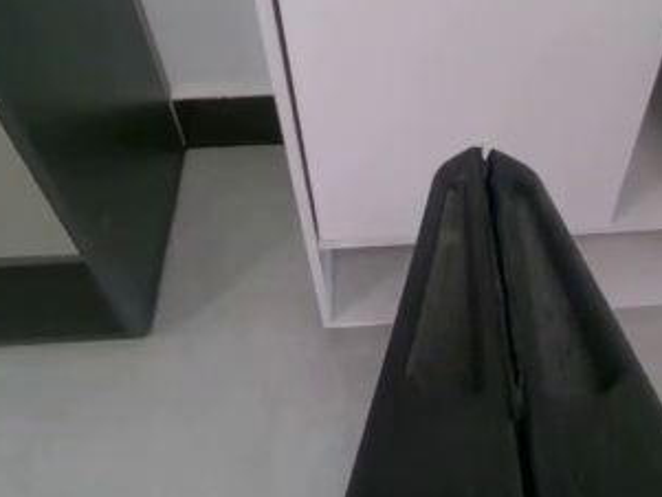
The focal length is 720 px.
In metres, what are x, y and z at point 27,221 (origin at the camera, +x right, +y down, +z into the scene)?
(-0.207, -0.020, 0.530)

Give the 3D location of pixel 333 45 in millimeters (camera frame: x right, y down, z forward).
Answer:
(2, -115, 405)

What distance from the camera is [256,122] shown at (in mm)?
779

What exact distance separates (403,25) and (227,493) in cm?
38.3

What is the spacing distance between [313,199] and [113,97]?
0.21 m

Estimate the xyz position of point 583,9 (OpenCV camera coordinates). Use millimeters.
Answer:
(141, -133, 380)

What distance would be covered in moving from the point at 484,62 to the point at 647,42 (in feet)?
0.32

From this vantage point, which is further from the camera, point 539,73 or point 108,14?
point 108,14

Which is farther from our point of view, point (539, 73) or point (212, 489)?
point (212, 489)

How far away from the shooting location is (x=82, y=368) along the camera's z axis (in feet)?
2.14

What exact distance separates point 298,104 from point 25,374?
1.224 feet

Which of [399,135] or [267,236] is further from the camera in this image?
[267,236]

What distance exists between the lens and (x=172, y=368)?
25.40 inches

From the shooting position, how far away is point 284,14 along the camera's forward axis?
15.36 inches

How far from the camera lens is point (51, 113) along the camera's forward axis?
50.2cm

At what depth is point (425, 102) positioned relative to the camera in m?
0.44

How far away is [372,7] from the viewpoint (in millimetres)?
384

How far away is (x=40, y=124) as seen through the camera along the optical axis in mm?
488

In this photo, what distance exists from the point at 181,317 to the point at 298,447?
16.5 cm

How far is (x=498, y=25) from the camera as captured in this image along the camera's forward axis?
390 mm

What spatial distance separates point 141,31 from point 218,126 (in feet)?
0.45
